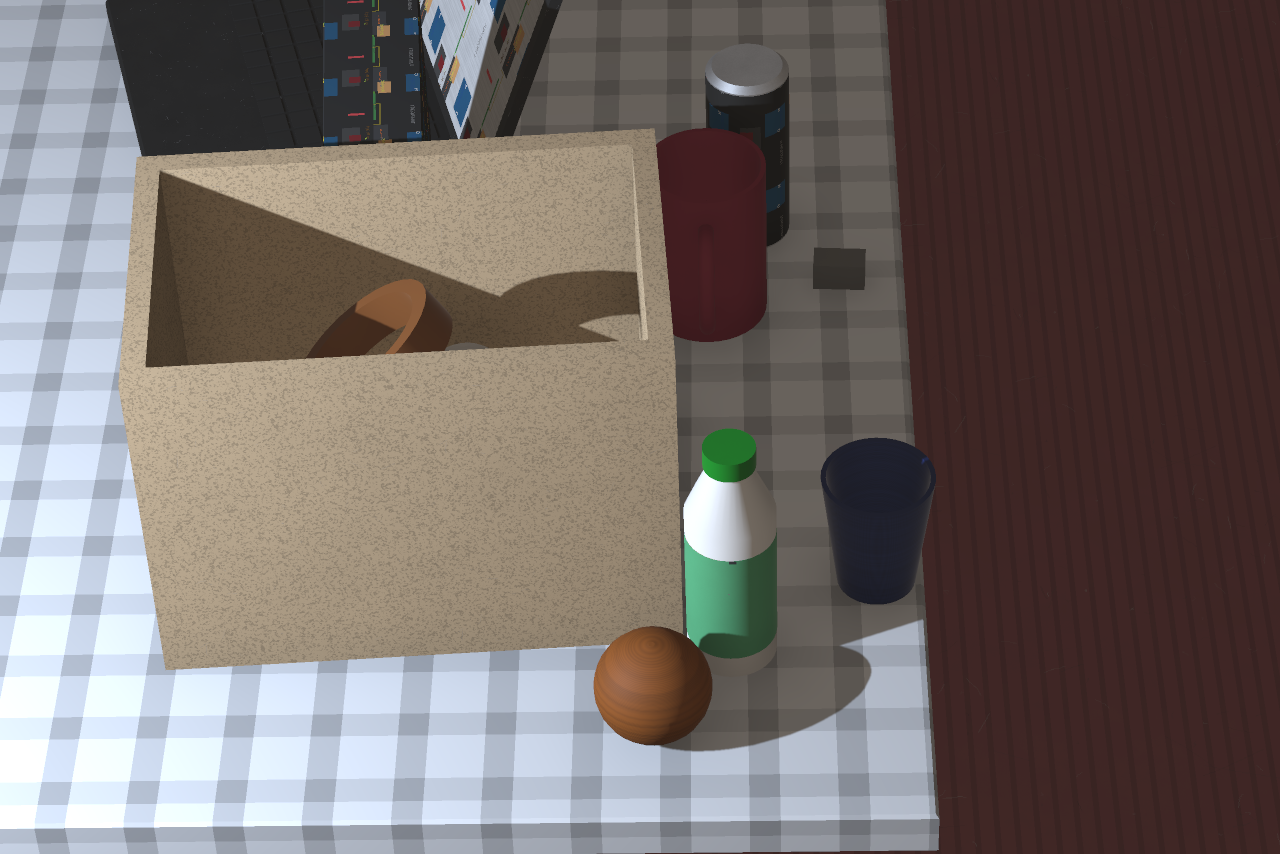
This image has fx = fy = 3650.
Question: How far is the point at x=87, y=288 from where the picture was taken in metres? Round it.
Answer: 2.4 m

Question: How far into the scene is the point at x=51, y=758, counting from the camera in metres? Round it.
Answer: 2.1 m

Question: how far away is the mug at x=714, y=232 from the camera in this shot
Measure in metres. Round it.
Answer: 2.3 m

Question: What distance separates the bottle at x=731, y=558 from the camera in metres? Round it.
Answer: 2.0 m

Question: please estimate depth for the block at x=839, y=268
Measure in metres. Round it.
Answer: 2.3 m

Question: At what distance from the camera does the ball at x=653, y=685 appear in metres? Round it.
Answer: 2.0 m

